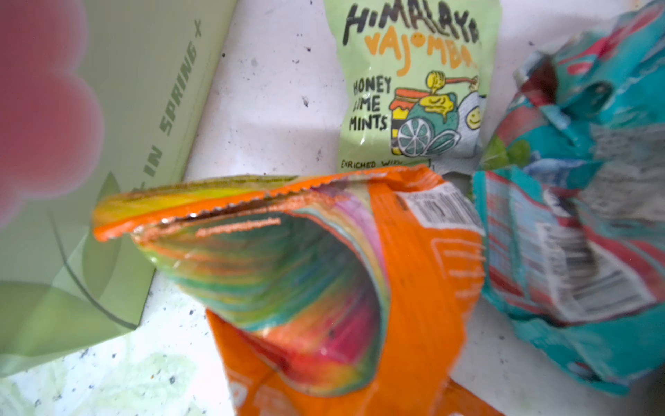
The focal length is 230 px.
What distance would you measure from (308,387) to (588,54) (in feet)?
0.443

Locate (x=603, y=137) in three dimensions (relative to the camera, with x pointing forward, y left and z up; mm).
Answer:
(85, -101, 28)

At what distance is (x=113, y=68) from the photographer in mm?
75

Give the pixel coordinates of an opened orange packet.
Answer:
(413, 269)

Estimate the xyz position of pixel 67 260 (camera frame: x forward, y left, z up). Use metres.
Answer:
(0.079, 0.088, -0.013)

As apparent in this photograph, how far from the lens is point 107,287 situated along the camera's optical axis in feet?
0.323

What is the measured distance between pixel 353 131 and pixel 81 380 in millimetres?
192

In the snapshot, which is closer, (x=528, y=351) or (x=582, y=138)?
(x=582, y=138)

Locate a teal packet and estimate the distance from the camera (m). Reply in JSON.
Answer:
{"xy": [575, 234], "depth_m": 0.070}

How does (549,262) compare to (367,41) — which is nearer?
(549,262)

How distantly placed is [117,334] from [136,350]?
0.017 meters

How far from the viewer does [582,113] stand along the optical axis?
0.287 ft

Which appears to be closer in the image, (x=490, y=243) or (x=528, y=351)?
(x=490, y=243)

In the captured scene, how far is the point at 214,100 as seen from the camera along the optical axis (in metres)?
0.138

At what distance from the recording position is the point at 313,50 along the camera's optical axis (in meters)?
0.138

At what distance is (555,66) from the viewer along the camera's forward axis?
8.9 cm

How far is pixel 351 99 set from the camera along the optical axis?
0.112 meters

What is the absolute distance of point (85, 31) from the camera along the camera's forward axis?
0.214ft

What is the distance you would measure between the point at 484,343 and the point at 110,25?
189mm
